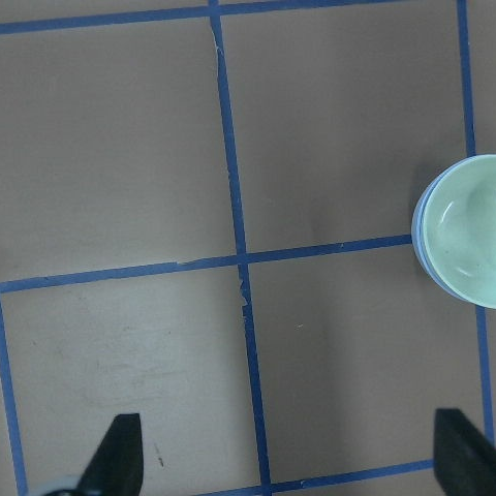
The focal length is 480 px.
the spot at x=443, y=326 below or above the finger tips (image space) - above
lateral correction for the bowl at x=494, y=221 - right
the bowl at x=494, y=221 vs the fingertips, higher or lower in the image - higher
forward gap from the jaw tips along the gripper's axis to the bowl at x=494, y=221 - 12.6 in
